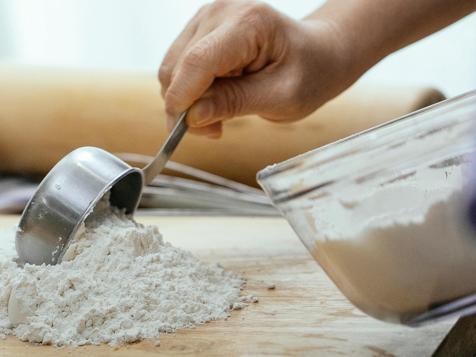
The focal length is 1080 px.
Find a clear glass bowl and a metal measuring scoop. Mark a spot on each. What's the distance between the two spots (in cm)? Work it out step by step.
Clear glass bowl: pixel (398, 217), depth ≈ 43.7 cm
Metal measuring scoop: pixel (82, 197), depth ≈ 56.5 cm
Gap in the image plane ≈ 13.7 cm
Depth gap = 56.5 − 43.7 = 12.8 cm
Total distance = √(gap in the image plane² + depth gap²) = √(13.7² + 12.8²) = 18.7 cm
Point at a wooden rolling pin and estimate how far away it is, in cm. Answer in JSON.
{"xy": [138, 122], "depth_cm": 84.4}
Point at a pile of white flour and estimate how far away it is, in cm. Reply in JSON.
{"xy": [77, 288], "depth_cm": 52.6}
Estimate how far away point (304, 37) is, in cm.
64.1
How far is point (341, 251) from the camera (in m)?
0.452
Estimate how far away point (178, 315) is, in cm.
52.1
